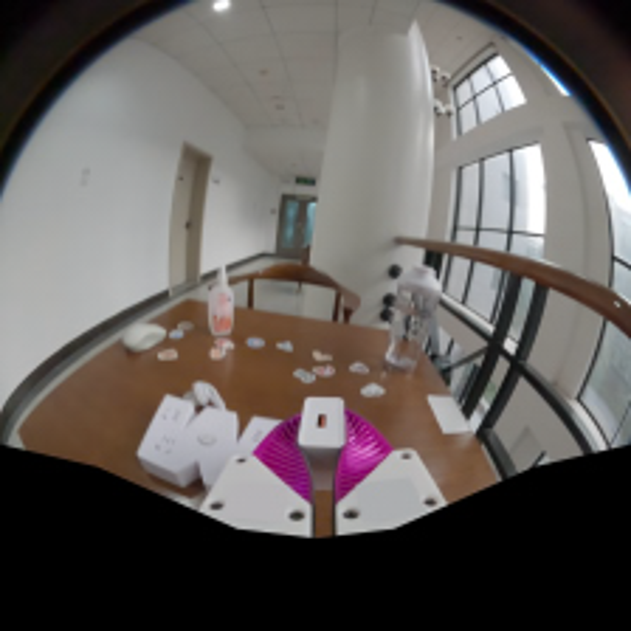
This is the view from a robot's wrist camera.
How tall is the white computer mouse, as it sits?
around 3.8 centimeters
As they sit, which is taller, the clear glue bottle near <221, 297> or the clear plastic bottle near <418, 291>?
the clear plastic bottle
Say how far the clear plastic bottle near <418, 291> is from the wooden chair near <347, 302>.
around 53.8 centimeters
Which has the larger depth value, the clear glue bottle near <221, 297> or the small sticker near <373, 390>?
the clear glue bottle
